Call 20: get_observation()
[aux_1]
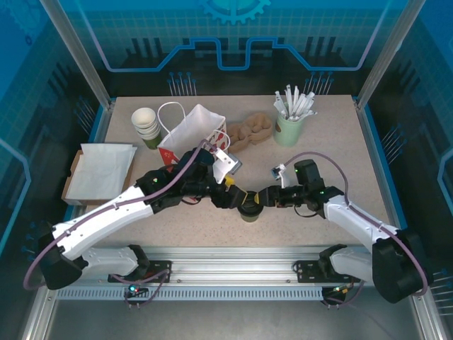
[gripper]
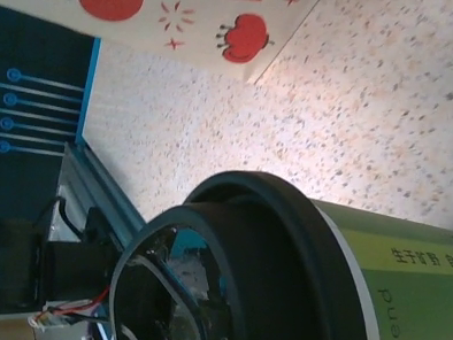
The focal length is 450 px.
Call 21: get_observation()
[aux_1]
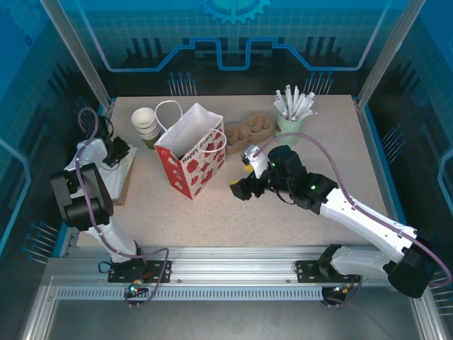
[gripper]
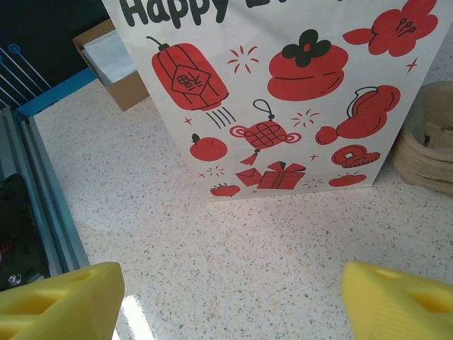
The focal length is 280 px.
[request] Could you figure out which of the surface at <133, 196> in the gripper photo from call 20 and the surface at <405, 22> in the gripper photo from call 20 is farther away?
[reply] the surface at <133, 196> in the gripper photo from call 20
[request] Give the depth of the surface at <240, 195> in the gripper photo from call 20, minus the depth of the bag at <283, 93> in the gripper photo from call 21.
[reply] -0.10 meters
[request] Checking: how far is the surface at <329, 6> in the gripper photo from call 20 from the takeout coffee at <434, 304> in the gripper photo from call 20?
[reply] 0.20 meters
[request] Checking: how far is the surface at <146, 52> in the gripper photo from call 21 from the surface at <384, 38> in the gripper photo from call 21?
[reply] 0.16 meters
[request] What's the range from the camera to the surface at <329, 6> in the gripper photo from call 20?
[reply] 0.26 meters
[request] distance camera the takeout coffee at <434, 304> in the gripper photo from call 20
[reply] 0.10 meters
